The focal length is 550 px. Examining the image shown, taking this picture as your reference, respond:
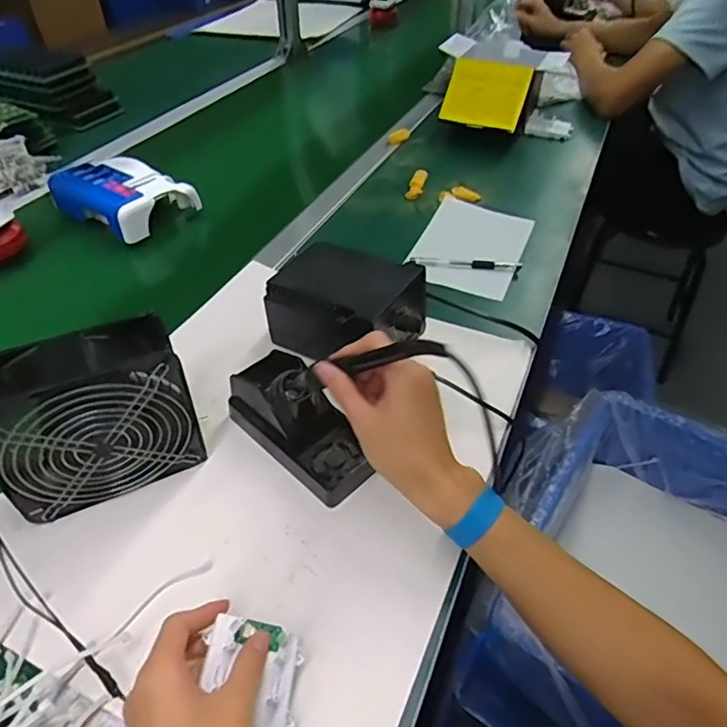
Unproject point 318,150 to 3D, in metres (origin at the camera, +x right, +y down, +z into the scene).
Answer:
(-0.143, -0.670, 1.717)

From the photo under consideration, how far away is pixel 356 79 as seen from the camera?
1853mm

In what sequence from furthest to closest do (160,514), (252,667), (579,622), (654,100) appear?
(654,100), (160,514), (579,622), (252,667)

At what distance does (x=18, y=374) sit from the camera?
39.2cm

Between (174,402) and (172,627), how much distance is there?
16.5 cm

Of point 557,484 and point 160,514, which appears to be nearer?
point 160,514

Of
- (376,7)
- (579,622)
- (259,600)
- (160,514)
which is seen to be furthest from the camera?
(376,7)

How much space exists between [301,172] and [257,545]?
140.6cm

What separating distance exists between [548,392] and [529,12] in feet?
3.131

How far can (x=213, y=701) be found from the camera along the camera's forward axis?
30.6 centimetres

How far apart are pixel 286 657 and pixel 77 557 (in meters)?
0.195

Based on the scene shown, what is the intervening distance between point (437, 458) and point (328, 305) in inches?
8.29

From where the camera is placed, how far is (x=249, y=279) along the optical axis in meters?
0.694

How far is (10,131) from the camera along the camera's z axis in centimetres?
83.7

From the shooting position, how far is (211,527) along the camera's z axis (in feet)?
1.530

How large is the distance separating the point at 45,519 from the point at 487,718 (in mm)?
614

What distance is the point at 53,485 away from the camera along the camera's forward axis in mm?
429

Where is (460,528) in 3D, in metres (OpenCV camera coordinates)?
(0.073, 0.123, 0.407)

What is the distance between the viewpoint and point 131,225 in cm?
72.9

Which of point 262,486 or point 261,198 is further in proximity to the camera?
point 261,198

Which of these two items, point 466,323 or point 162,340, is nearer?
point 162,340

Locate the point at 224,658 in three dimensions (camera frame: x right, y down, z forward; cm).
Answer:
(-9.0, 19.2, 35.5)

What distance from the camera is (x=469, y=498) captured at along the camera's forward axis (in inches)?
15.92
